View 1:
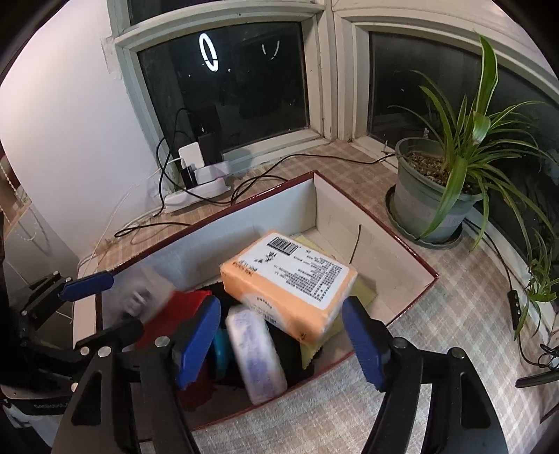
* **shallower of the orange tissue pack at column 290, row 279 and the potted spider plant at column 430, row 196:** The orange tissue pack
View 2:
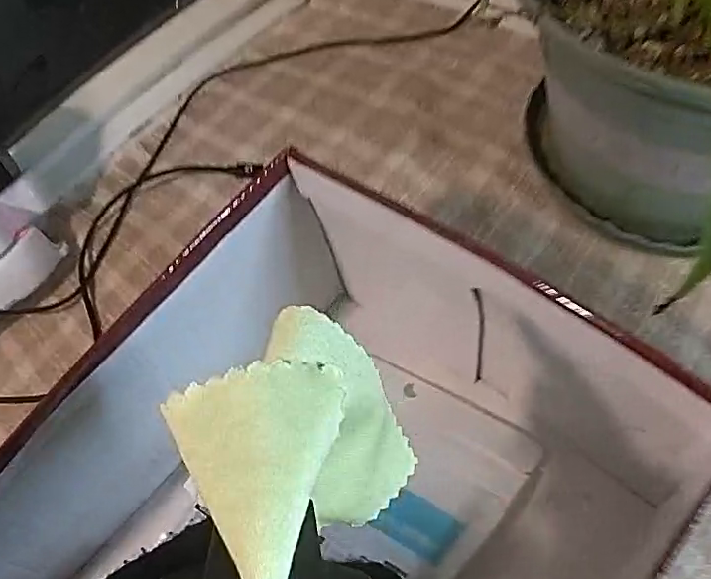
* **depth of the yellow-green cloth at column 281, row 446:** 10.9cm
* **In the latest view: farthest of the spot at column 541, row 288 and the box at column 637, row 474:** The box at column 637, row 474
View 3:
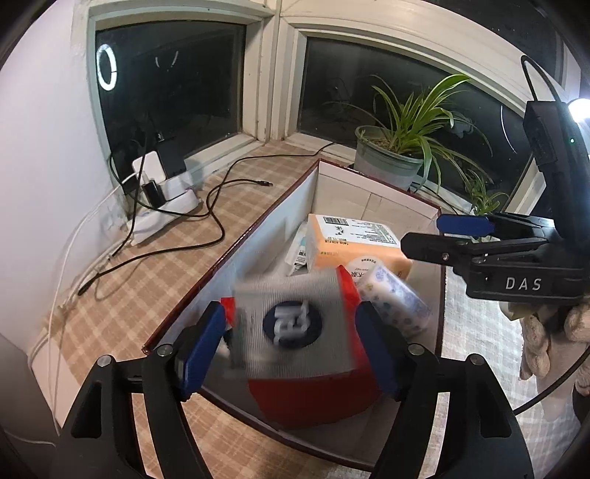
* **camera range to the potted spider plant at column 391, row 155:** 33.4cm
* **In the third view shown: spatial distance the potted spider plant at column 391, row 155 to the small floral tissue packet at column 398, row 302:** 27.3cm
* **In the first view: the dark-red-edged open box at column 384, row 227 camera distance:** 19.3cm
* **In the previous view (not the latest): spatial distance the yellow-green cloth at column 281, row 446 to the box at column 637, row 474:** 17.5cm
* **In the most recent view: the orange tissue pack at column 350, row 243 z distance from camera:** 20.8cm
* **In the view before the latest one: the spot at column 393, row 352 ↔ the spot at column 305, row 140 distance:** 16.1cm
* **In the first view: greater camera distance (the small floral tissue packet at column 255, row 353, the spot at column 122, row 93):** The spot at column 122, row 93
